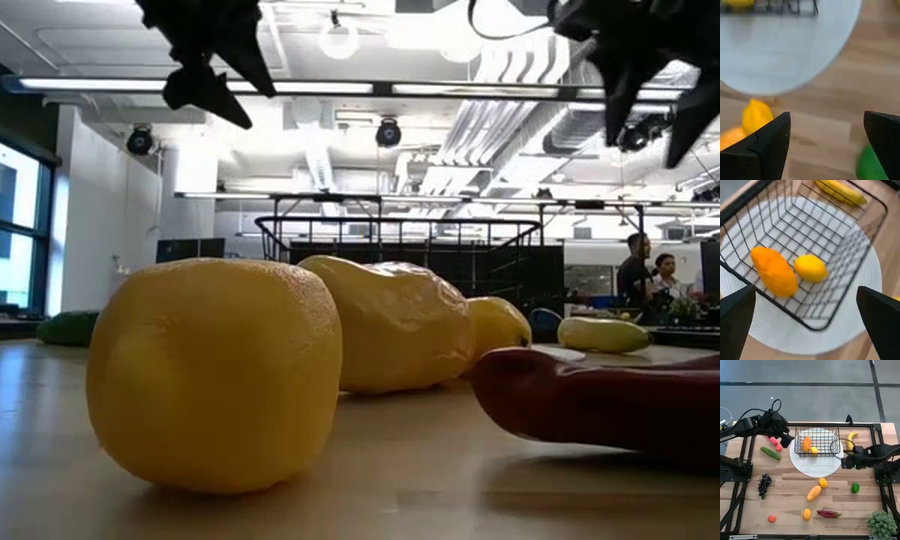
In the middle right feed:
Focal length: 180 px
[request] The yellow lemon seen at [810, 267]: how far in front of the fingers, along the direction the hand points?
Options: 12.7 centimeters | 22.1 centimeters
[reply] 22.1 centimeters
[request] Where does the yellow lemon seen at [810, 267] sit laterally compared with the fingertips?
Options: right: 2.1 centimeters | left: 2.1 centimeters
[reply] right: 2.1 centimeters
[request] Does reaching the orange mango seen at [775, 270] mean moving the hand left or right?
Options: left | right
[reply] left
